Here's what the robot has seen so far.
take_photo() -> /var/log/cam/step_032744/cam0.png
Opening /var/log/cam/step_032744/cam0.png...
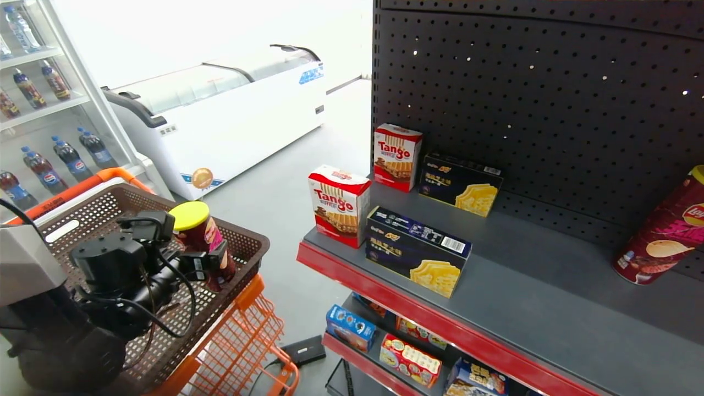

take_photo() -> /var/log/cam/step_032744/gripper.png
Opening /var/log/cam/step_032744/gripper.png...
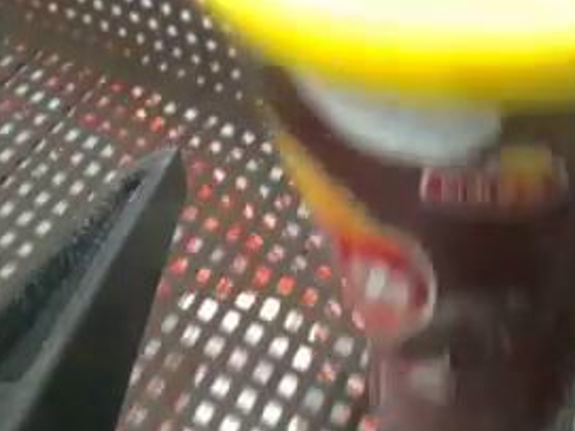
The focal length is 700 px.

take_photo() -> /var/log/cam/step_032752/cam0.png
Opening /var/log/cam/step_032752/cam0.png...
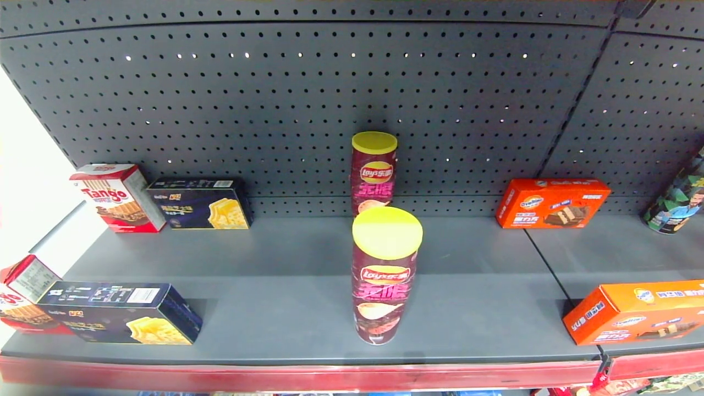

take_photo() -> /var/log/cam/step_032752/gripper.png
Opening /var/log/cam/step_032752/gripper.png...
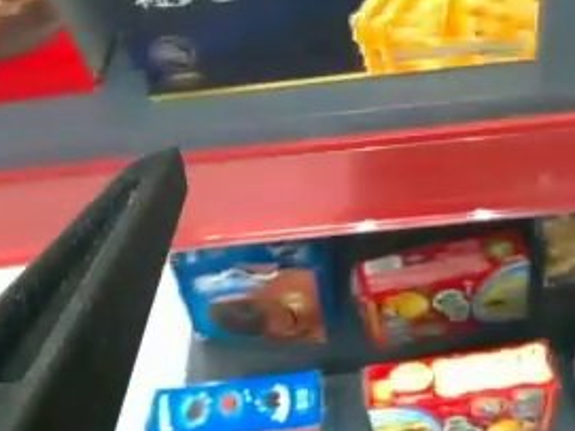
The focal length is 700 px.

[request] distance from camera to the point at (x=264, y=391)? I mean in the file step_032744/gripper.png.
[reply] 27.4 cm
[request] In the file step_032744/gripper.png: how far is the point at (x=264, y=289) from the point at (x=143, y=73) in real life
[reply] 13.2 cm
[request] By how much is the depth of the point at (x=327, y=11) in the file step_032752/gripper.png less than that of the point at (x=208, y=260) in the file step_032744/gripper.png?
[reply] 5.1 cm
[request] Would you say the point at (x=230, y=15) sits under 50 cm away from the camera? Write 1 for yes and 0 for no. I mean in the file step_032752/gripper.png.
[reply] 1
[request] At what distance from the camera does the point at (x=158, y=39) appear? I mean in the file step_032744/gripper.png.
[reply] 33.8 cm
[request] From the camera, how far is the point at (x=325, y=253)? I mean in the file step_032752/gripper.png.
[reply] 60.7 cm
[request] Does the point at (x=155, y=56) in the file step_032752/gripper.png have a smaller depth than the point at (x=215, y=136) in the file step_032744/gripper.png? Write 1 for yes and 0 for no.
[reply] 1
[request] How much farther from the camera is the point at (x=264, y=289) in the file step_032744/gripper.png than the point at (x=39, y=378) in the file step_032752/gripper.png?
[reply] 21.1 cm
